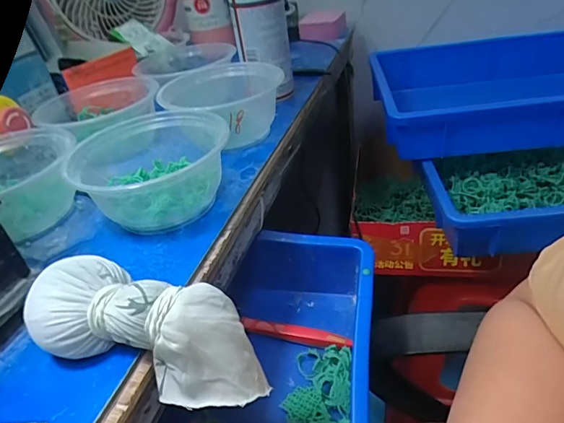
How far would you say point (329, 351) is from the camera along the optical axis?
39.1 centimetres

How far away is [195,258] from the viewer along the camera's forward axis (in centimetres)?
32.4

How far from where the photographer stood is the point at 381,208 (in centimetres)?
72.7

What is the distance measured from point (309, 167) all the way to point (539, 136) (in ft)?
1.548

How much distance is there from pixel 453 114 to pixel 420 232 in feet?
0.572

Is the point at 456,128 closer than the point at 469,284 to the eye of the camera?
Yes

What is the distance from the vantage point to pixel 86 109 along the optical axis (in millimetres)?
510

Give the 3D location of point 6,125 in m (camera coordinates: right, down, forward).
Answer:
(-0.282, -0.088, 0.438)

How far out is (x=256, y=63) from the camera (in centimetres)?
50.5

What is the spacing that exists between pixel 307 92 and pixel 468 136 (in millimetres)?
222

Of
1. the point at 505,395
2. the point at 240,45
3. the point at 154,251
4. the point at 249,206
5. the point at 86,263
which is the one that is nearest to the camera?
the point at 505,395

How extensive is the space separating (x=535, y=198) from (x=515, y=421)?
1.527ft

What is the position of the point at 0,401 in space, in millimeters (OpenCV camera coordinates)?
(-160, 108, 243)

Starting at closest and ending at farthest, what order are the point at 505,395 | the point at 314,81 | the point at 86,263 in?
the point at 505,395, the point at 86,263, the point at 314,81

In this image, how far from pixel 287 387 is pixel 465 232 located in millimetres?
276

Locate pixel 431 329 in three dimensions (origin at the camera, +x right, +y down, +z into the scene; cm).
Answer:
(14.4, 11.4, 41.2)

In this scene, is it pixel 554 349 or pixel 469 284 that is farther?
pixel 469 284

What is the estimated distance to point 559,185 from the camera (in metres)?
0.593

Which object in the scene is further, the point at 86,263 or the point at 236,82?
the point at 236,82

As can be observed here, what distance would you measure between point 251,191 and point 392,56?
0.499 metres

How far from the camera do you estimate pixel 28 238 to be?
36.7cm

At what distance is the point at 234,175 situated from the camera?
410 millimetres

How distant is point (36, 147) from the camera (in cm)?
42.4
